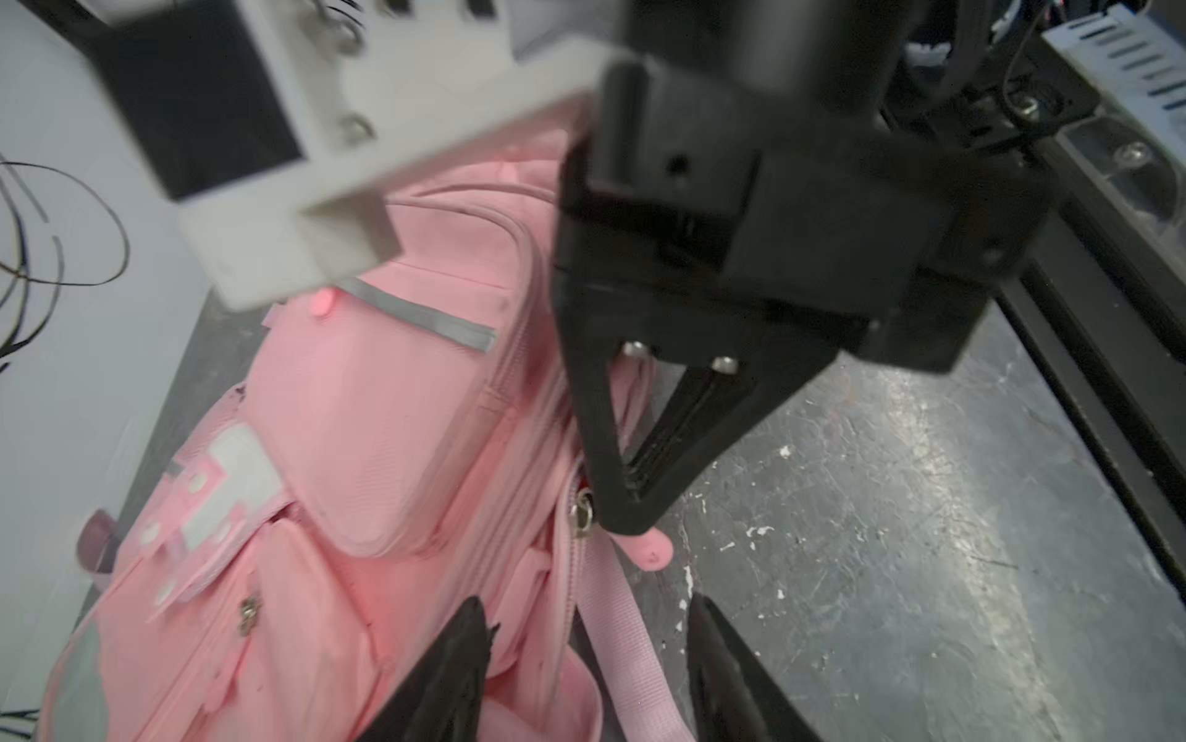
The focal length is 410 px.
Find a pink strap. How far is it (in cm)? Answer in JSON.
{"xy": [636, 684], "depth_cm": 19.0}
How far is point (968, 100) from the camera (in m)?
0.24
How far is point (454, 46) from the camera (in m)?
0.08
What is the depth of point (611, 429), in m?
0.10
